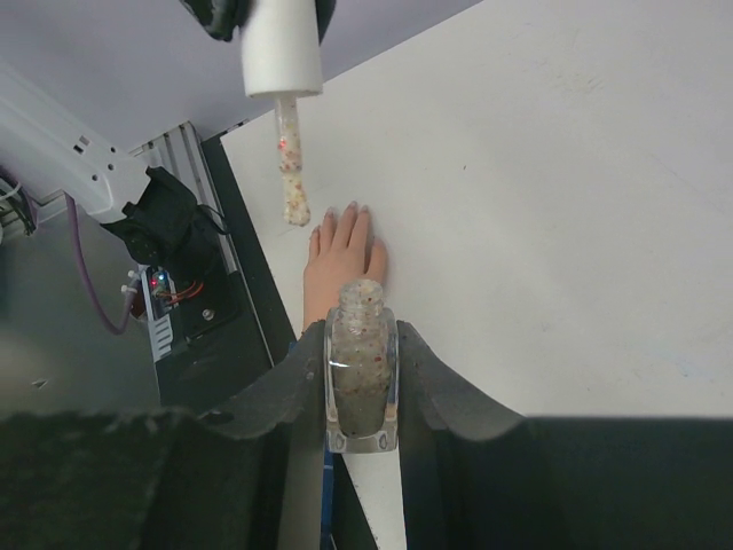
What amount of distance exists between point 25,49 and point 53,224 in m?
0.25

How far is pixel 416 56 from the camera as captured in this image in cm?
69.4

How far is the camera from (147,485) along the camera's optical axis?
3.4 centimetres

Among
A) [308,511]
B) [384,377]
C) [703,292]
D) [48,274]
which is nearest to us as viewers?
[308,511]

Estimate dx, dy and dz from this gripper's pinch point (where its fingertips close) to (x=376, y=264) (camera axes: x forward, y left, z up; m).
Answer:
(0.341, -0.010, 0.036)

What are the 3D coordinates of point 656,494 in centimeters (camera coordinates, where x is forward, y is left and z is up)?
(3.0, -2.0, -1.5)

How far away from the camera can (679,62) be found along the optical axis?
1.818ft

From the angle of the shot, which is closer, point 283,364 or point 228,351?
point 283,364

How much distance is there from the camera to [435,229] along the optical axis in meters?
0.52

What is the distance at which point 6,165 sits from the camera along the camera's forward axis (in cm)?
68.0

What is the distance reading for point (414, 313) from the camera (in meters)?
0.47

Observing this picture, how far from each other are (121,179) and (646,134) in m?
0.57

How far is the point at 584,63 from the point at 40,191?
2.797ft

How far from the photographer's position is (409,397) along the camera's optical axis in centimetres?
9.2

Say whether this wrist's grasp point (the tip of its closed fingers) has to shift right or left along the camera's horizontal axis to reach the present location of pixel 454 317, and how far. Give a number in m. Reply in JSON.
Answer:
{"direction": "right", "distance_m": 0.090}

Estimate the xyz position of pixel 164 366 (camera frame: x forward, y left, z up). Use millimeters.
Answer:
(512, 234, -98)

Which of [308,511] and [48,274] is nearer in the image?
[308,511]

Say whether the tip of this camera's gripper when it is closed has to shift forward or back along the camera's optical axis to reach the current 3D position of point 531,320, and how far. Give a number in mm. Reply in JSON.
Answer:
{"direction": "forward", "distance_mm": 290}

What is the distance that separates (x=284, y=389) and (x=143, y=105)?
2.512 feet

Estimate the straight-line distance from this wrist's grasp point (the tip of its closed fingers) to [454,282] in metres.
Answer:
0.34

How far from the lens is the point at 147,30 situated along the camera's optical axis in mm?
631

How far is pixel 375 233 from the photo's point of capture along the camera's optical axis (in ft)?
1.77

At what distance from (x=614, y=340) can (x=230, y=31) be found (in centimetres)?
42.5

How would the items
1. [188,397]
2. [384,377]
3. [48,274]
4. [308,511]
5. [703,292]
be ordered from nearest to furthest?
[308,511], [384,377], [703,292], [188,397], [48,274]

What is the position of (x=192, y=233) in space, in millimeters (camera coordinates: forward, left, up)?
(513, 201, 55)

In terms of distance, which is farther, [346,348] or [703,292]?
[703,292]
